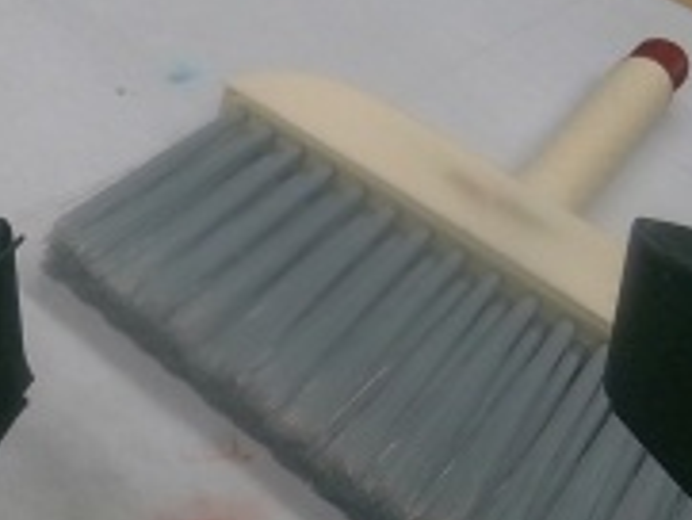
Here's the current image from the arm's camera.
How far does the spot at pixel (158,411) lie from the point of view of this shot? Give it in millimeters. A rough figure will do.
165 mm.

Give the pixel coordinates of a brush.
(437,303)

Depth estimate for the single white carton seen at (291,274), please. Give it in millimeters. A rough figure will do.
This photo doesn't show any single white carton.

How far does the camera sit from the spot at pixel (418,514)? Give it in millimeters. A rough figure will do.
155 mm.

